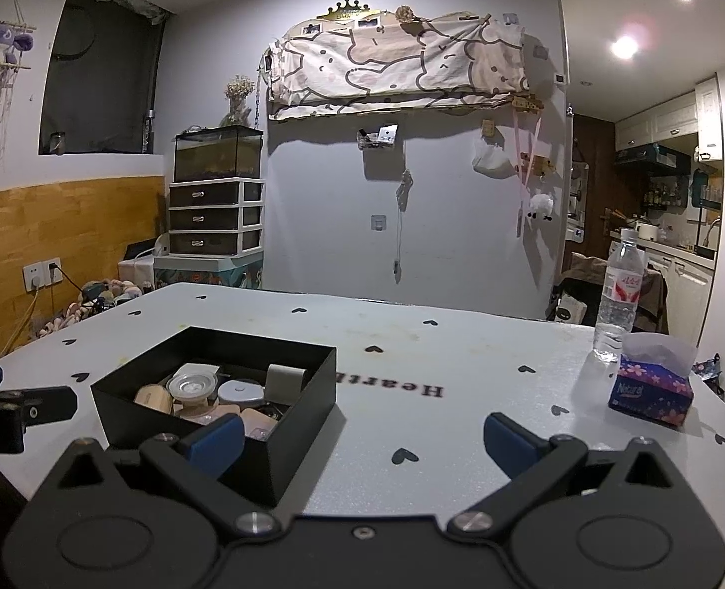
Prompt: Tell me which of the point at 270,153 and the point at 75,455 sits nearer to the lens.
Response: the point at 75,455

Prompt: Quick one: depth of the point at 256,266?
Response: about 1.43 m

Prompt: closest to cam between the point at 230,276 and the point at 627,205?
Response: the point at 230,276

